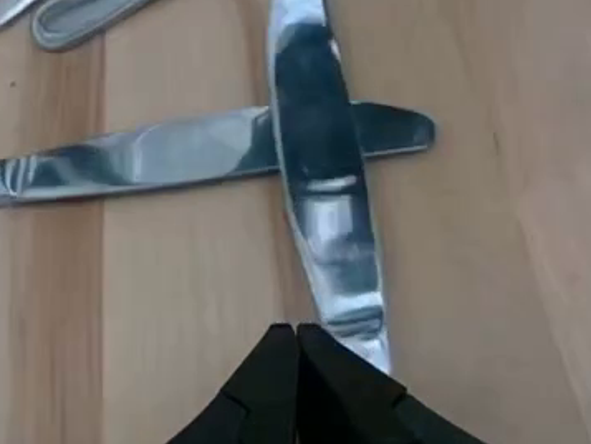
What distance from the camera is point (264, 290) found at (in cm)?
11.3

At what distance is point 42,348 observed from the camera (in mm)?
115

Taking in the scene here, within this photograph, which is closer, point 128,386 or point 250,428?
point 250,428

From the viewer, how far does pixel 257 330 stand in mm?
110

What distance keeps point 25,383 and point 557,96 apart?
135 mm

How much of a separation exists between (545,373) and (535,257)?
23 mm

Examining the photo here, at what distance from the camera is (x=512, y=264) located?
11.0 centimetres

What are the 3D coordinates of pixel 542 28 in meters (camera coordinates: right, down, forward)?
(0.057, -0.045, 0.132)

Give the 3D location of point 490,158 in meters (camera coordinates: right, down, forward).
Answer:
(0.042, -0.014, 0.120)

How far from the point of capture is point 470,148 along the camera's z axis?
122 millimetres

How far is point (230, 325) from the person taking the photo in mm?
111

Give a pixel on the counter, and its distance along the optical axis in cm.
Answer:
[573, 246], 11.0 cm

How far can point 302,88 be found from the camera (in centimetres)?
12.7

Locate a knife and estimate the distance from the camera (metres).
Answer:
(323,196), 0.115 metres

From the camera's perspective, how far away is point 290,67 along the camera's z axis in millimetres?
130

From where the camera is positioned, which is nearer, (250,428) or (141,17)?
(250,428)

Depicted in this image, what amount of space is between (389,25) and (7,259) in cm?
11.3

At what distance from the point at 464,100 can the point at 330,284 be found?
5.5cm

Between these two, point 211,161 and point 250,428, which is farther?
point 211,161
